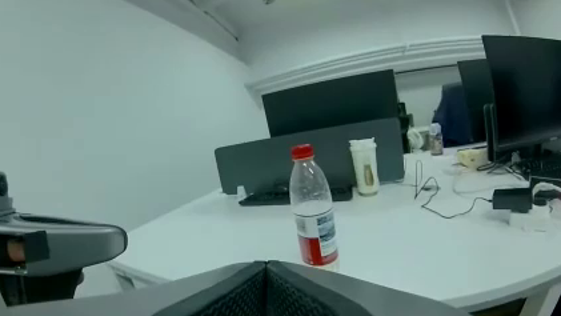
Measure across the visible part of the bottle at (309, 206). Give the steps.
Actual span ≈ 6.3 cm
Edges: (291, 209), (332, 204)
Span in the image = √((332 − 291)² + (209 − 204)²) = 41 px
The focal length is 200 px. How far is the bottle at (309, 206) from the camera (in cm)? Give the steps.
Depth = focal length × actual span / span in the image = 200 × 6.3 / 41 = 30.7 cm
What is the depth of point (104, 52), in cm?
115.5
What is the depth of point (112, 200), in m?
1.165
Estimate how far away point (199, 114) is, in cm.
215.7
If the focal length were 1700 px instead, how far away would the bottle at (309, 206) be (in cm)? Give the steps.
Depth = focal length × actual span / span in the image = 1700 × 6.3 / 41 = 261.2 cm
